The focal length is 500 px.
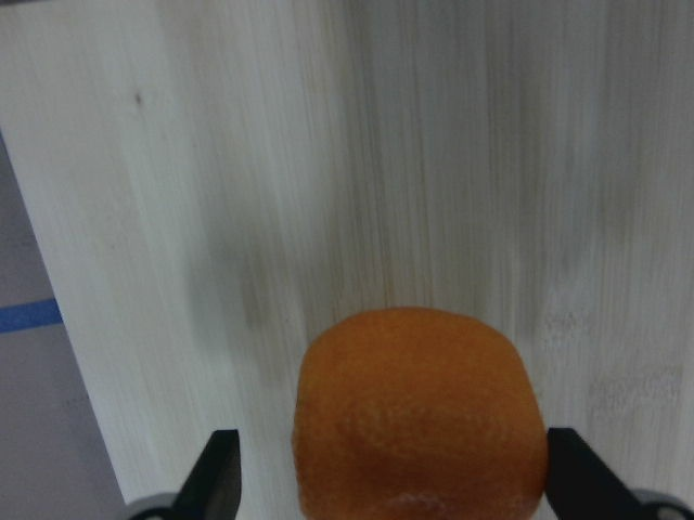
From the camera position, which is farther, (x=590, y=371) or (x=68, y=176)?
(x=590, y=371)

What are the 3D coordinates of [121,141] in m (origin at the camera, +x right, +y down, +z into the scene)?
(-0.069, -0.036, 0.151)

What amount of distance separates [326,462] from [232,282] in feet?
0.226

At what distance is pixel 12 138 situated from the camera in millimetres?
149

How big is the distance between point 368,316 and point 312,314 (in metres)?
0.022

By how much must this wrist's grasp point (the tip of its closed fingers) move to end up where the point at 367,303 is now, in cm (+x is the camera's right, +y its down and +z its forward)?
(-0.7, -4.3, 1.3)

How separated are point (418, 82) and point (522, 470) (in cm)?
11.2

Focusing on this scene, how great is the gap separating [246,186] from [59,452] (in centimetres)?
13.1

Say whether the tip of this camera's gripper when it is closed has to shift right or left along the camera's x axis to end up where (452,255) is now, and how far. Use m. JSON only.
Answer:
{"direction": "right", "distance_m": 0.022}

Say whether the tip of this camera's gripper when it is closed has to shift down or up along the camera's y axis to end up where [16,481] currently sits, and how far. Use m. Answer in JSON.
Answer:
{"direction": "down", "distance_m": 0.029}

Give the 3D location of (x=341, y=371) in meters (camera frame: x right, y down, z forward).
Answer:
(-0.003, 0.030, 0.135)

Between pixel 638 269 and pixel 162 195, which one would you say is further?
pixel 638 269

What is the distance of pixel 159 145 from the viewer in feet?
0.499

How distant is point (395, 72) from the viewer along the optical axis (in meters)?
0.150

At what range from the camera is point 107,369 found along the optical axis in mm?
175

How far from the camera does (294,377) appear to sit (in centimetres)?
18.1

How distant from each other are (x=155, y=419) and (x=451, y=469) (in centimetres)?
11.4

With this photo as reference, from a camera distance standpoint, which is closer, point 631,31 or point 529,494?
point 529,494

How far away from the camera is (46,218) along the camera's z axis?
157mm

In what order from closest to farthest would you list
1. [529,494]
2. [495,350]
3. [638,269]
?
[529,494] < [495,350] < [638,269]

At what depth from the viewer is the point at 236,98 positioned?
5.88 inches

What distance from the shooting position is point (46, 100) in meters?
0.146

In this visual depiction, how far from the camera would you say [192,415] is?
0.183 metres

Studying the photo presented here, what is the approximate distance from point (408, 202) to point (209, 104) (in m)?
0.068

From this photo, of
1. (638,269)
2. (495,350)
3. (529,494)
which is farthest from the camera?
(638,269)

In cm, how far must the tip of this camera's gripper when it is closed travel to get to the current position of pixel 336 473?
3.9

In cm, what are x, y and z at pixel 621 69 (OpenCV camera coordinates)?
(8.4, -5.9, 15.5)
